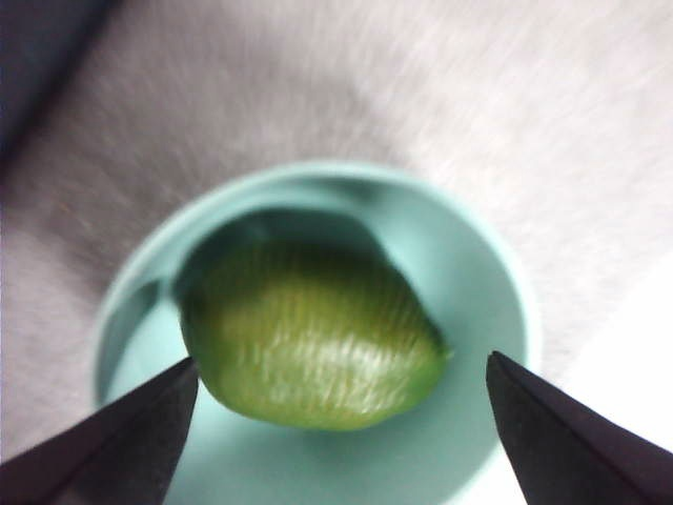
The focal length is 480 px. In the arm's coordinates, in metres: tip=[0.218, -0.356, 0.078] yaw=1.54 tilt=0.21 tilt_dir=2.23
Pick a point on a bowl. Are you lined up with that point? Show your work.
Bowl: at (426, 455)
Where the gripper would land: (339, 345)
Gap right in the picture ≈ 0.030 m
Gap up in the picture ≈ -0.045 m
Picture right, in the arm's axes = (cos(yaw), sin(yaw)) = (cos(1.54), sin(1.54)) = (0.031, 1.000)
Picture up, in the arm's axes = (-sin(yaw), cos(yaw)) = (-1.000, 0.031)
Move = gap right × picture right + gap up × picture up = 0.030 × (0.031, 1.000) + (-0.045) × (-1.000, 0.031) = (0.046, 0.029) m
Target = tip + move = (0.218, -0.356) + (0.046, 0.029) = (0.264, -0.327) m
Length of the move = √(0.046² + 0.029²) = 0.054 m
Lined up (within 0.02 m)? 0.054 ≥ 0.02, so no
